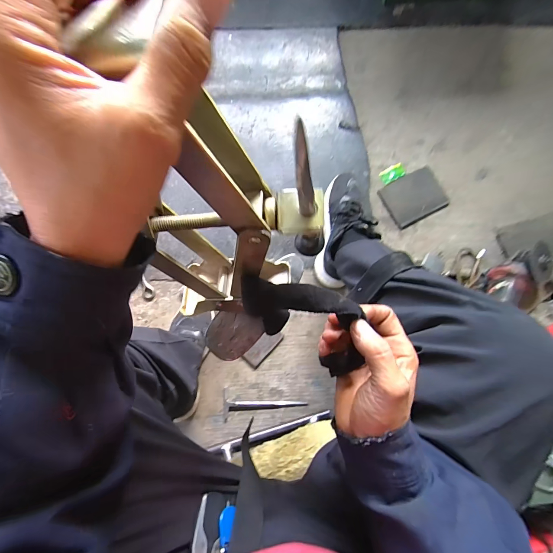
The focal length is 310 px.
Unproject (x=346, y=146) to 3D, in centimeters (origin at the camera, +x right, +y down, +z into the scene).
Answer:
(16.1, -30.8, 80.5)

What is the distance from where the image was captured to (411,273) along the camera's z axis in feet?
1.695

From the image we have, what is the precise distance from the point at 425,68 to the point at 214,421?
997 mm

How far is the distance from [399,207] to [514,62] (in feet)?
1.435

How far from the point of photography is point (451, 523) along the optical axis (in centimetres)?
25.5

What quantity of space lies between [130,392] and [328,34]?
934 millimetres

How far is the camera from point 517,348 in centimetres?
35.0

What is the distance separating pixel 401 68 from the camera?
0.859 metres

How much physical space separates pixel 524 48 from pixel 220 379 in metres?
1.055

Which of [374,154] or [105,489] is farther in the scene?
[374,154]

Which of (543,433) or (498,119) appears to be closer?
(543,433)

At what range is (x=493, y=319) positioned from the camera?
14.93 inches

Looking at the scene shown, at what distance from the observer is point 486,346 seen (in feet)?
1.180

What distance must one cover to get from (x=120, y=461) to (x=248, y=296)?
0.168m

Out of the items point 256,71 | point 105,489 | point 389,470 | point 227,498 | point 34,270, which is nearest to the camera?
point 34,270

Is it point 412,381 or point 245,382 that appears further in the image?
point 245,382

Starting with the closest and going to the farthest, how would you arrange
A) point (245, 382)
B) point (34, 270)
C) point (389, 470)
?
point (34, 270) → point (389, 470) → point (245, 382)

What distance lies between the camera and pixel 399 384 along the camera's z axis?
25.9 centimetres

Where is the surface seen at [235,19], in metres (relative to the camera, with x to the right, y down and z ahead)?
(-0.106, -0.605, 0.784)

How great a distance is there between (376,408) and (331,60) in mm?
844

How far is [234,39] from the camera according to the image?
78.6cm

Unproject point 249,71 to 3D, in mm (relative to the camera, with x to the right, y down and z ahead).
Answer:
(-73, -489, 792)

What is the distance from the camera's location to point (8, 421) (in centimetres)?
13.0
